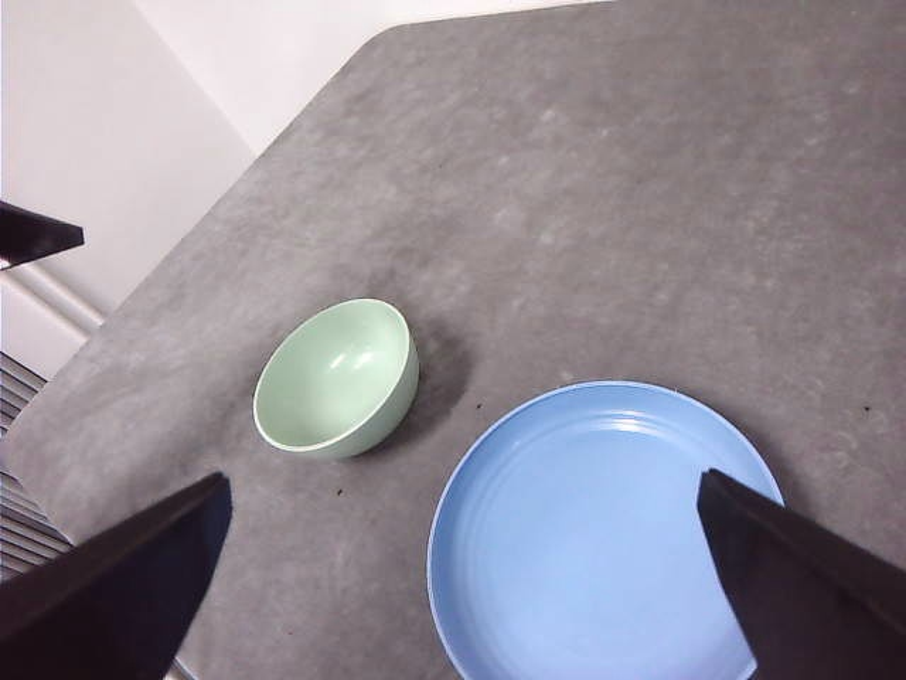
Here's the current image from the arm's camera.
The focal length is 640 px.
Along the approach direction, how far must the gripper still advance to reach the blue plate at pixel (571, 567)?
Around 192 millimetres

Up-down offset from the TCP line to the blue plate, per the wrist camera?
Down: 184 millimetres

Can you see if the blue plate is left of the fingertips? (yes/no)
No

